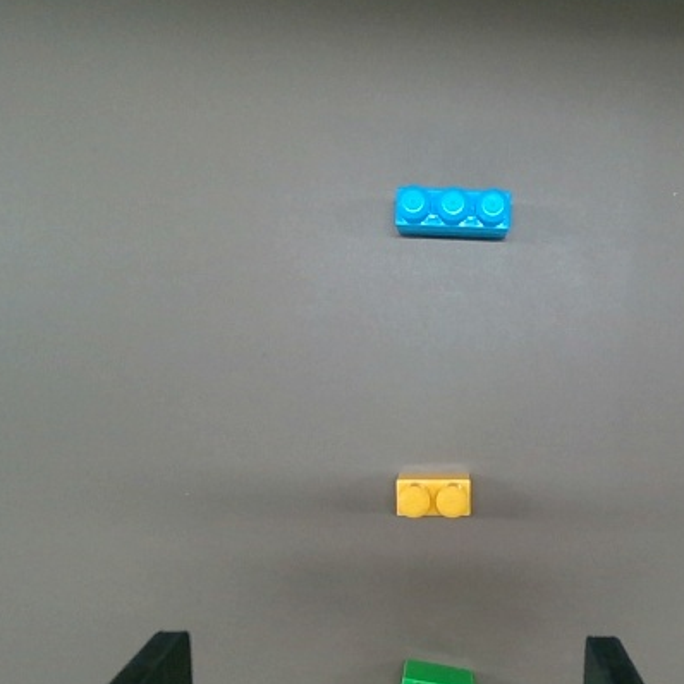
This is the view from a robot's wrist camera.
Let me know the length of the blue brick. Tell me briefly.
About 3.6 in, I think.
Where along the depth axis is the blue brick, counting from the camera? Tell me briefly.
The camera is 21.1 in from the blue brick.
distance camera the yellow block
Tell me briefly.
The camera is 21.6 in from the yellow block.
